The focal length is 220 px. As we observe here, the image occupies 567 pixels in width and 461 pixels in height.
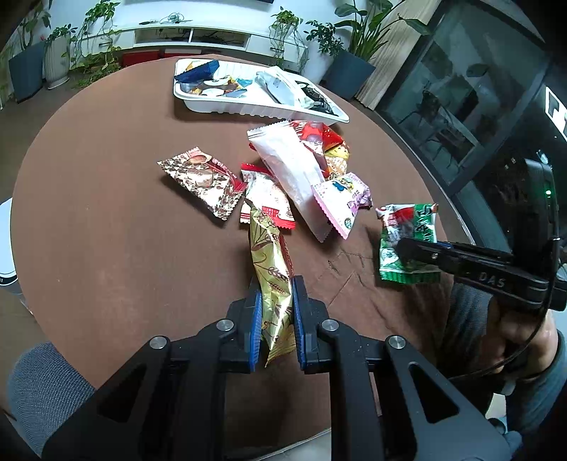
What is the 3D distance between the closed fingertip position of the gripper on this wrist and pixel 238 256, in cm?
5.7

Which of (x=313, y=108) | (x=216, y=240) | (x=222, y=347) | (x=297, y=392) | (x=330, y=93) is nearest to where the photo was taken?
(x=222, y=347)

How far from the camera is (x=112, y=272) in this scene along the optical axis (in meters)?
0.131

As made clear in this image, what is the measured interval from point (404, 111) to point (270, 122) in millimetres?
2948

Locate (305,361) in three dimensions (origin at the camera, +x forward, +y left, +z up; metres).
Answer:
(0.063, -0.010, -0.045)

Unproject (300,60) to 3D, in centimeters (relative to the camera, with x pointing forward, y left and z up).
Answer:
(172.3, -23.6, 167.0)

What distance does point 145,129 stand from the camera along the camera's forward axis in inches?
8.75

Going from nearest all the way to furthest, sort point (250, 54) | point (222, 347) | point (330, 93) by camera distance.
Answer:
point (222, 347) < point (330, 93) < point (250, 54)

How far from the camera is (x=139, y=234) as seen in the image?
0.154 meters

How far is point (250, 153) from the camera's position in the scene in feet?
0.806

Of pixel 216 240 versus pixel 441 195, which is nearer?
pixel 216 240

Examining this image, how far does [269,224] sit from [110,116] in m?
0.297

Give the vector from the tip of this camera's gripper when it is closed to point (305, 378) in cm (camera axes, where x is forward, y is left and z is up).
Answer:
(0.5, -2.2, -7.8)

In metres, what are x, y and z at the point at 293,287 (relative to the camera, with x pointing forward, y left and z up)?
(0.107, -0.009, -0.030)

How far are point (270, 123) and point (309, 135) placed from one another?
0.108 metres

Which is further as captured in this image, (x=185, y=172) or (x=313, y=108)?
(x=313, y=108)

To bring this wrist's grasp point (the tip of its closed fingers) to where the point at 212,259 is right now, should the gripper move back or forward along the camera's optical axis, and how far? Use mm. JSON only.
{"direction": "forward", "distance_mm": 37}

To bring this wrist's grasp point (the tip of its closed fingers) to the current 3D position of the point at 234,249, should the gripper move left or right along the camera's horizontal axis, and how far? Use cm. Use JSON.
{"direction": "left", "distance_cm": 3.4}

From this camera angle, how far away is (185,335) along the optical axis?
12.8 cm

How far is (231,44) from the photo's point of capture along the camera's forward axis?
1482mm

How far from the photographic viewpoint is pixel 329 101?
36.9 centimetres

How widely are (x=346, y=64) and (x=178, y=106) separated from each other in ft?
7.476

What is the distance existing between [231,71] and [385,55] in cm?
256.2

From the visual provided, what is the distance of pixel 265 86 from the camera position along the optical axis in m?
0.363

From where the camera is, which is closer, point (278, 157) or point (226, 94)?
point (278, 157)

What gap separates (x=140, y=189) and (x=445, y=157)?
2999mm

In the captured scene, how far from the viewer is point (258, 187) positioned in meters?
0.205
